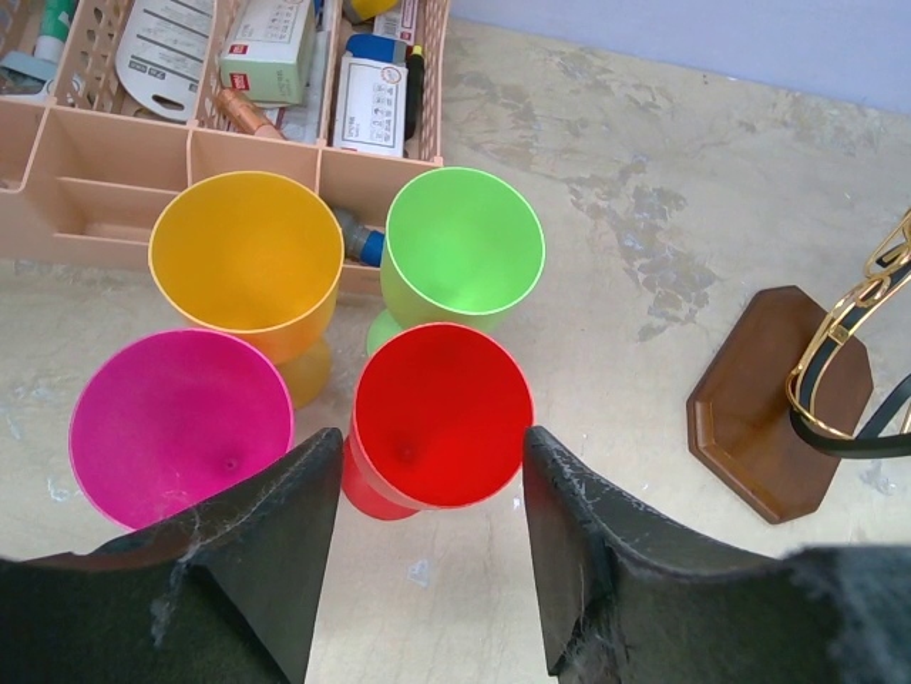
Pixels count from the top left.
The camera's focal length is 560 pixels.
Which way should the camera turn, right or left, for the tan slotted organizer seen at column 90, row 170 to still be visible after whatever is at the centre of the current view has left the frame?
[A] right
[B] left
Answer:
[B]
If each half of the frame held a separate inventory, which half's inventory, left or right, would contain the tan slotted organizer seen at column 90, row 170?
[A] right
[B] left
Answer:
[B]
